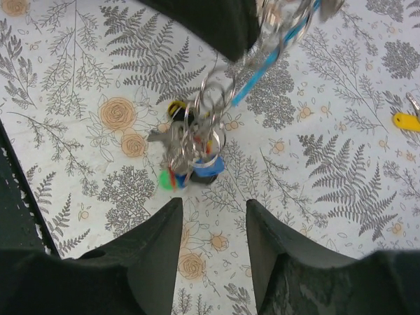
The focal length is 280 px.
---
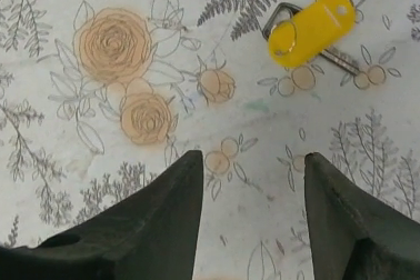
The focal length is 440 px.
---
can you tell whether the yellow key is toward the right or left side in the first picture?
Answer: right
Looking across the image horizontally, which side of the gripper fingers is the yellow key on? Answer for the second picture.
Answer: right
